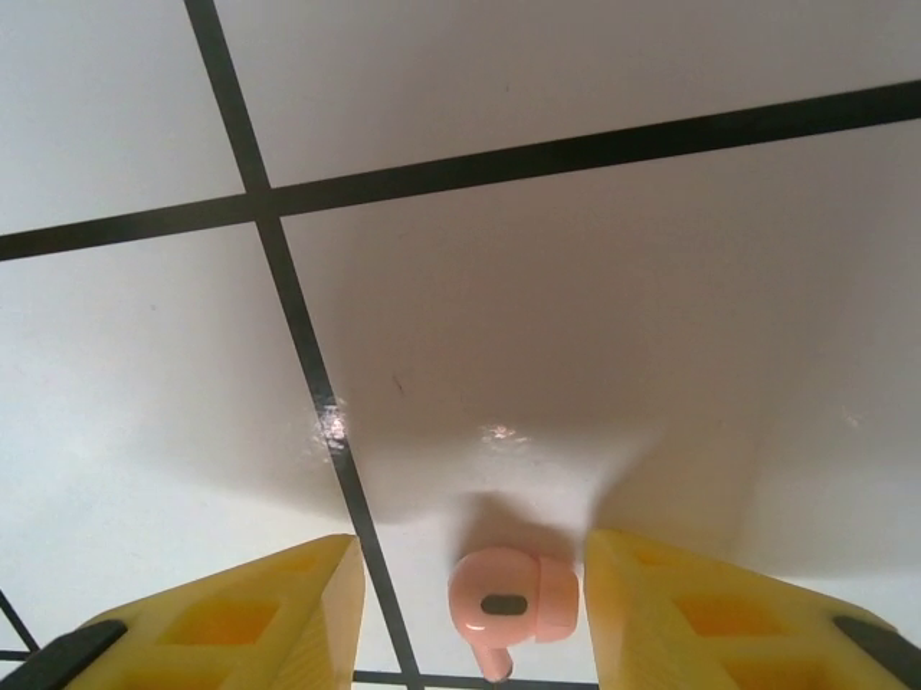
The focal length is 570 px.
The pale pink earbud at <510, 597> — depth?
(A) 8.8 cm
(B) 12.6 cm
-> (A)
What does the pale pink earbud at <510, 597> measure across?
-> 2.0 cm
